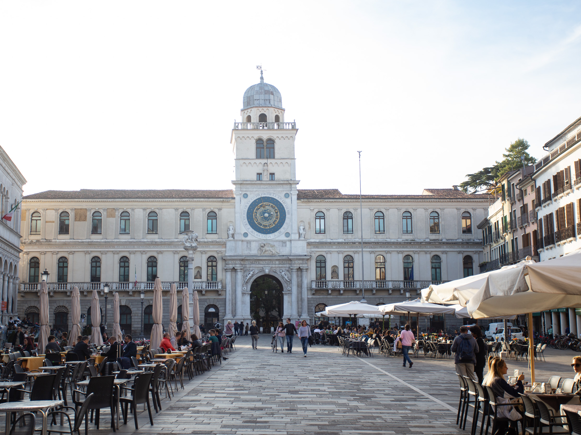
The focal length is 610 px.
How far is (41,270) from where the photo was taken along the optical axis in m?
54.8

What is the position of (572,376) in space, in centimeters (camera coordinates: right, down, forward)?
(836, 473, 1826)

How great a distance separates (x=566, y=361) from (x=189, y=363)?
15.7m

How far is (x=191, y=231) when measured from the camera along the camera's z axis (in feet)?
126

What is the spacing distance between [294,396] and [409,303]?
15962 millimetres

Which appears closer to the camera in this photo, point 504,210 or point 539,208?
point 539,208

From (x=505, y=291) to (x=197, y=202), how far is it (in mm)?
48431

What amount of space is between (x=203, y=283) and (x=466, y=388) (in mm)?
45044

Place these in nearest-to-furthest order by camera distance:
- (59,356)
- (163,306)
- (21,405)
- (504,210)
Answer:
(21,405)
(59,356)
(504,210)
(163,306)

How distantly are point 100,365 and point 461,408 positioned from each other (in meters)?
8.58

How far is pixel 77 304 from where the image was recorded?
28043 millimetres

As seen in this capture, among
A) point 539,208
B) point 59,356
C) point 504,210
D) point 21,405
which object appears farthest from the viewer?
point 504,210

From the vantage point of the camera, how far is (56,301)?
53.8 m

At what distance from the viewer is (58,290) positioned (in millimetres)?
53570

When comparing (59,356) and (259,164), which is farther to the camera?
(259,164)

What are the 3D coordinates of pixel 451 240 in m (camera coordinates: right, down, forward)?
(15.30, 2.23, 58.25)

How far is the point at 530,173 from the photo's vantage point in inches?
1698

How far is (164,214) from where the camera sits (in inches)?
2218

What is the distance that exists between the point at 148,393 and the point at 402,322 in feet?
159

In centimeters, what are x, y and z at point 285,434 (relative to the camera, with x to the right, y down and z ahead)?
(-8, 359, 1008)

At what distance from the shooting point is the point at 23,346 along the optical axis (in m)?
23.4

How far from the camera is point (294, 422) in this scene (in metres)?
11.1

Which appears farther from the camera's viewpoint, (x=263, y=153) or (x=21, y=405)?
(x=263, y=153)
